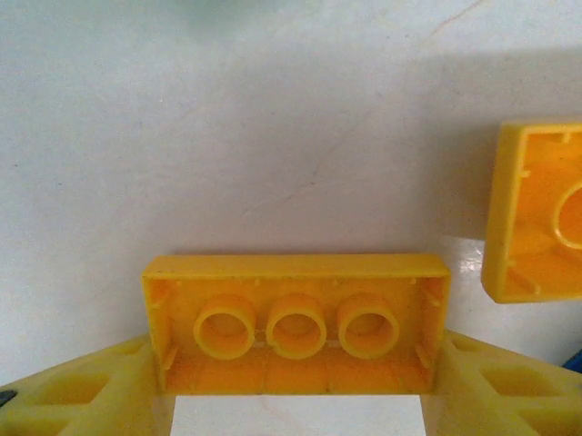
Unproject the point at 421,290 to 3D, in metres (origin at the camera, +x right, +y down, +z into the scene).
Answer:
(0.029, 0.016, 0.079)

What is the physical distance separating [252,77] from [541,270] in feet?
0.22

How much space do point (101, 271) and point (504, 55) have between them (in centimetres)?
10.3

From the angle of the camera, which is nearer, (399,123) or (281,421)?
(399,123)

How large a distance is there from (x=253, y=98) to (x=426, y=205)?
0.150 feet

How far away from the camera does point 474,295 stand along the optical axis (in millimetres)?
90

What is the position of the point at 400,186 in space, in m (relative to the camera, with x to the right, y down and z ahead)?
(0.025, -0.007, 0.081)

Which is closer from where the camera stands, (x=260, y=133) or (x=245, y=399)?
(x=260, y=133)

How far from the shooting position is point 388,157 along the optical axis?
0.08 m

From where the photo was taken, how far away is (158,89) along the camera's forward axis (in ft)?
0.24

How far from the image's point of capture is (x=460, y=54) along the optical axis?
0.237ft

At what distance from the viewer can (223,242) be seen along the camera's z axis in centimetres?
8.5

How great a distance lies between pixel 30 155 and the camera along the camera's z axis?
79mm

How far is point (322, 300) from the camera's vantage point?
0.262 feet

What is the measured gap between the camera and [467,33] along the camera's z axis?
0.233ft

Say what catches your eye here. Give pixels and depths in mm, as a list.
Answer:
- glossy yellow-orange brick (296, 322): 81 mm
- scuffed white table (273, 109): 76 mm

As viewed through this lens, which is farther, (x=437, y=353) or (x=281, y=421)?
(x=281, y=421)
